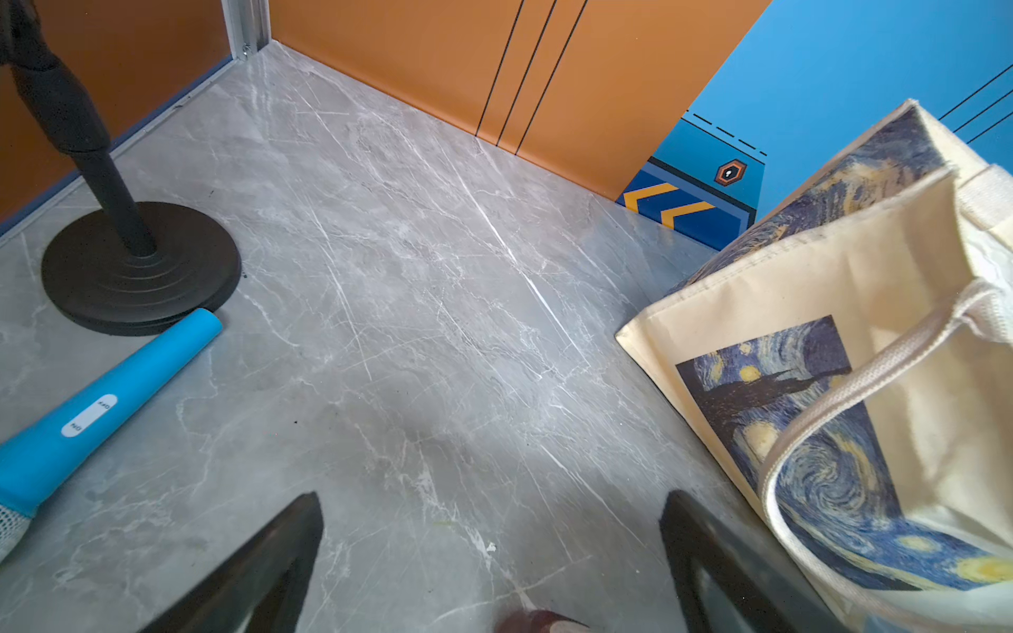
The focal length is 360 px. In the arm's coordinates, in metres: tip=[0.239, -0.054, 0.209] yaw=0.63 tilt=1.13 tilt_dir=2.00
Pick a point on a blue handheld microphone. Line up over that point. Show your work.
Blue handheld microphone: at (104, 405)
Going straight down, the gripper lands at: (384, 554)
Error right in the picture ≈ -0.179 m
Error up in the picture ≈ 0.066 m
Picture right, in the arm's axes = (cos(yaw), sin(yaw)) = (cos(0.63), sin(0.63)) = (0.808, 0.589)
Picture up, in the arm's axes = (-sin(yaw), cos(yaw)) = (-0.589, 0.808)
Move = error right × picture right + error up × picture up = -0.179 × (0.808, 0.589) + 0.066 × (-0.589, 0.808) = (-0.184, -0.052) m
New position = tip + move = (0.239, -0.054) + (-0.184, -0.052) = (0.055, -0.106) m
Length of the move = √((-0.184)² + (-0.052)²) = 0.191 m
Lined up before moving (within 0.02 m)? 0.191 ≥ 0.02, so no
